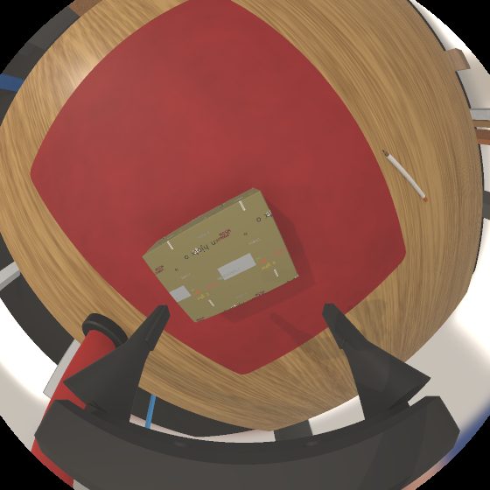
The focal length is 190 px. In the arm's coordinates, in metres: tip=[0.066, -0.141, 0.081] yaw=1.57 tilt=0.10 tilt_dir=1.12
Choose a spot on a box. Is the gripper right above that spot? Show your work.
Box: pixel (222, 257)
Spot straight below the gripper: (239, 270)
Gap right in the picture ≈ -0.015 m
Gap up in the picture ≈ 0.014 m
Picture right, in the arm's axes = (cos(yaw), sin(yaw)) = (cos(1.57), sin(1.57)) = (0.001, 1.000)
Picture up, in the arm's axes = (-sin(yaw), cos(yaw)) = (-1.000, 0.001)
Move = gap right * picture right + gap up * picture up = -0.015 * (0.001, 1.000) + 0.014 * (-1.000, 0.001) = (-0.014, -0.015) m
New position = tip + move = (0.066, -0.141) + (-0.014, -0.015) = (0.052, -0.156) m
Length of the move = sqrt((-0.014)^2 + (-0.015)^2) = 0.021 m
Lined up (within 0.02 m)? 0.021 >= 0.02, so no
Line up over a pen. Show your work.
Pen: pixel (405, 174)
Spot straight below the gripper: (239, 270)
Gap right in the picture ≈ 0.242 m
Gap up in the picture ≈ 0.107 m
Picture right, in the arm's axes = (cos(yaw), sin(yaw)) = (cos(1.57), sin(1.57)) = (0.001, 1.000)
Picture up, in the arm's axes = (-sin(yaw), cos(yaw)) = (-1.000, 0.001)
Move = gap right * picture right + gap up * picture up = 0.242 * (0.001, 1.000) + 0.107 * (-1.000, 0.001) = (-0.107, 0.242) m
New position = tip + move = (0.066, -0.141) + (-0.107, 0.242) = (-0.041, 0.101) m
Length of the move = sqrt((-0.107)^2 + 0.242^2) = 0.265 m
Lined up to begin with (within 0.02 m)? 0.265 >= 0.02, so no
